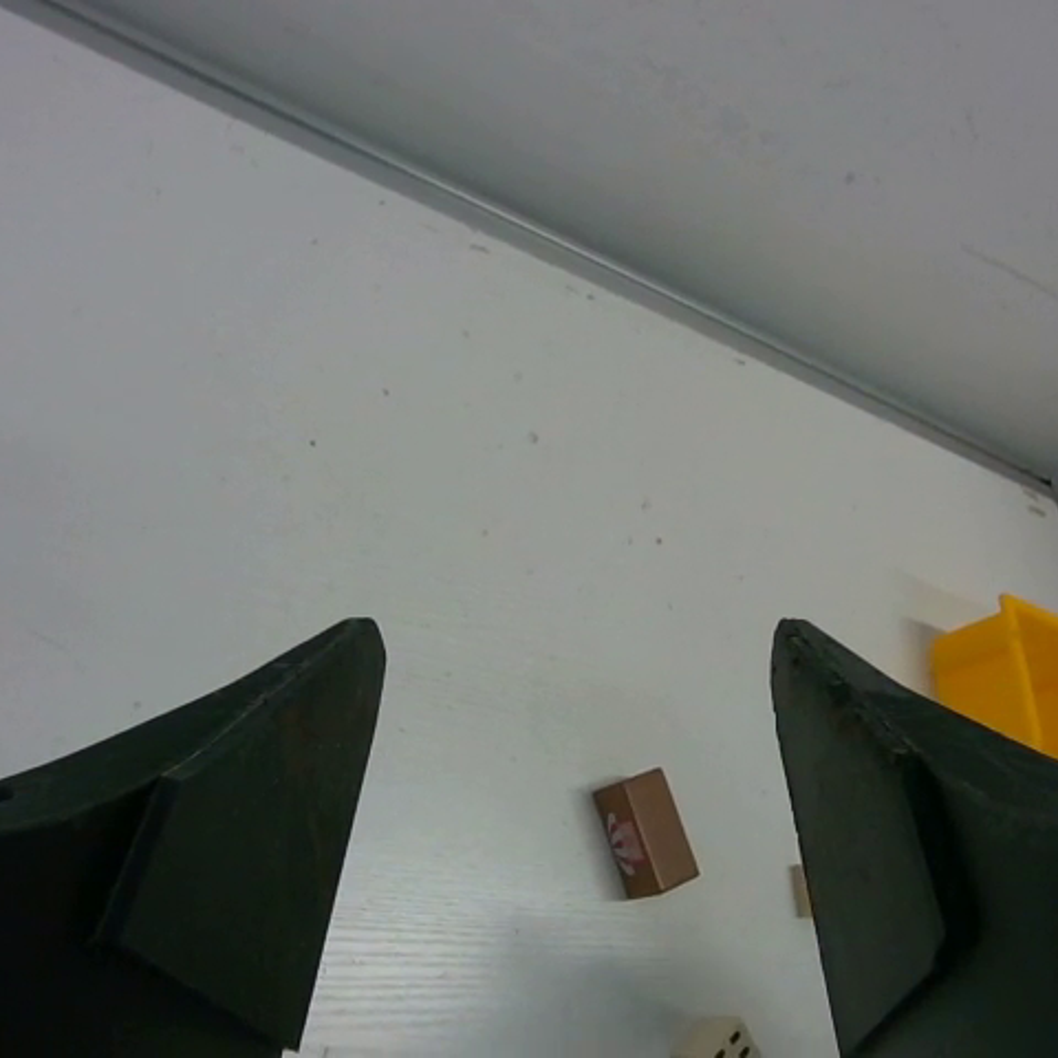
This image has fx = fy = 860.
Tip to tip, the dark reddish-brown block measures about 0.056 meters.
In reality, the dark reddish-brown block is 0.038 meters wide.
From the viewpoint of this photo, the dark reddish-brown block is 0.426 meters away.
